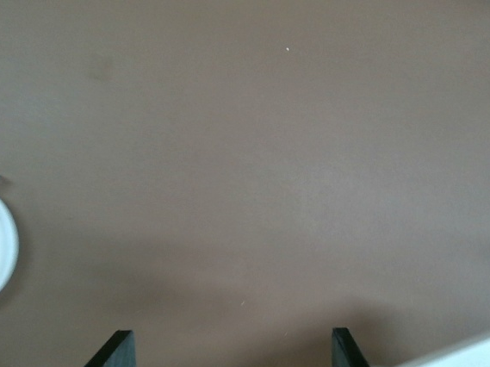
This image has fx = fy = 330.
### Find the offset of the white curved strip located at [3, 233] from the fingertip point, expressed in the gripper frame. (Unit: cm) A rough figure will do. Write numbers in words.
Left by twenty-six centimetres, up by two centimetres, forward by twenty centimetres.

